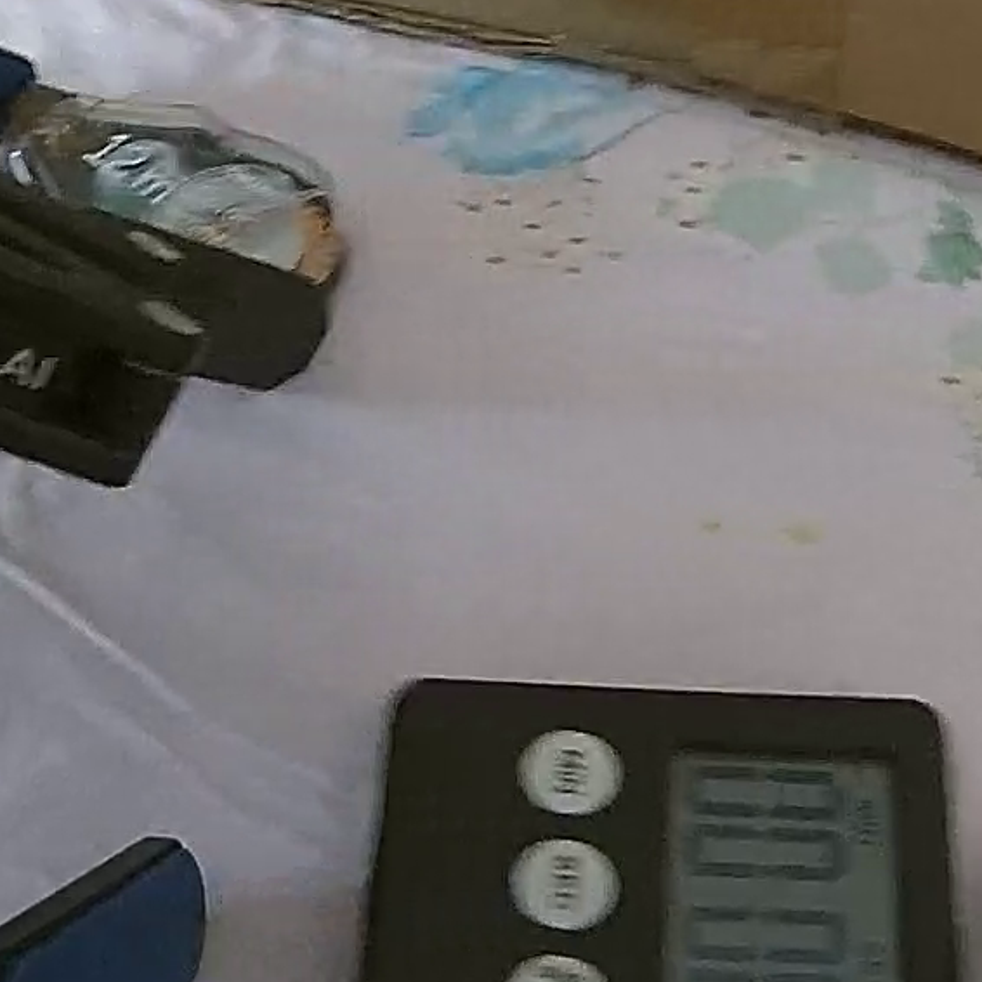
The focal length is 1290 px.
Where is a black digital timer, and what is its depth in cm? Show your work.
Pixel: (668, 899)
Edges: (365, 889), (956, 917)
Apparent span = √((956 − 365)² + (917 − 889)²) = 592 px
Real span ≈ 6.8 cm
Depth = focal length × real span ÷ apparent span = 1290 × 6.8 ÷ 592 = 14.8 cm
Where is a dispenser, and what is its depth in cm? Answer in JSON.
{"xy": [183, 188], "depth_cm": 19.4}
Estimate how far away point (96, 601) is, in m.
0.170
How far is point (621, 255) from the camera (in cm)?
20.6
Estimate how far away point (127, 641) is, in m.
0.167
